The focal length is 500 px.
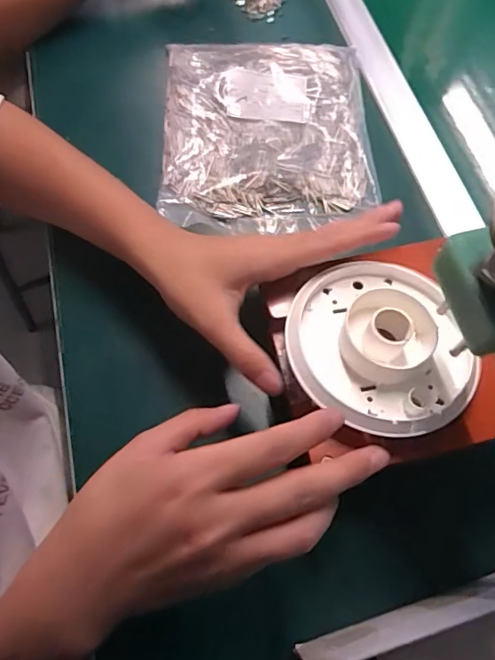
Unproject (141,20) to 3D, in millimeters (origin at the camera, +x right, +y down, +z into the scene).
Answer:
(-127, -370, 593)

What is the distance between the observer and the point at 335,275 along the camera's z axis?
35.1 centimetres

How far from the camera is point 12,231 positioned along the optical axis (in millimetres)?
1393

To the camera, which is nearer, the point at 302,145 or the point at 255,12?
the point at 302,145

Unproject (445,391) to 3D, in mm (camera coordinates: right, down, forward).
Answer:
(126, 39, 315)

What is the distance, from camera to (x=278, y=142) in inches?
19.01

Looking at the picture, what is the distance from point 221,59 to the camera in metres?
0.520

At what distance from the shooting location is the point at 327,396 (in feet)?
0.979

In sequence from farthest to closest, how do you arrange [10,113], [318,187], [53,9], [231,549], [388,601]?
[53,9]
[318,187]
[10,113]
[388,601]
[231,549]

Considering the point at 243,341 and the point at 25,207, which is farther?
the point at 25,207

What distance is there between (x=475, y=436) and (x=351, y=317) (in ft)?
0.355

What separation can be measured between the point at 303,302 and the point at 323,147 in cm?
21.8

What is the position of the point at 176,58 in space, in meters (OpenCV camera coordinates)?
(-0.075, -0.286, 0.524)

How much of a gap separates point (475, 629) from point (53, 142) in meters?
0.447

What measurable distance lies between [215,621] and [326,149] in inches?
16.14

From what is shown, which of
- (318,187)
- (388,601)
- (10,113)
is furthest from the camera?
(318,187)

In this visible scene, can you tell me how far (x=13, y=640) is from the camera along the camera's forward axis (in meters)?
0.249

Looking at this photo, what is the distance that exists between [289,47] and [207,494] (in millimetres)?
493

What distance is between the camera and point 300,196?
46.3 centimetres

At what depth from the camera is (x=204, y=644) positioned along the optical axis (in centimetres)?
31.6

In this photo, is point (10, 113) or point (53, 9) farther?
point (53, 9)

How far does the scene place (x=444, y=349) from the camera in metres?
0.320

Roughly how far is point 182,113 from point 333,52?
18.3 cm
